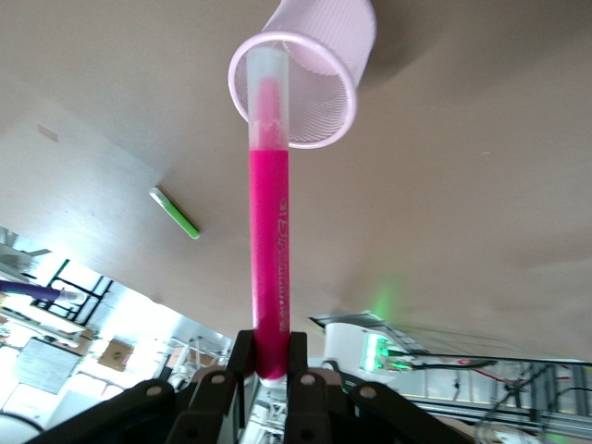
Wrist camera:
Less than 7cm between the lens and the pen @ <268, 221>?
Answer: nope
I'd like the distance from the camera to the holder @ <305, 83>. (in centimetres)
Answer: approximately 28.4cm
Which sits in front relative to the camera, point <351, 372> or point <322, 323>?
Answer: point <351, 372>
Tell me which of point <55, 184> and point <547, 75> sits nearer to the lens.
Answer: point <547, 75>
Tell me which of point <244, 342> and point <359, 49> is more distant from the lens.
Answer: point <359, 49>
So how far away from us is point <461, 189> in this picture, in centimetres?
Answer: approximately 38.5cm
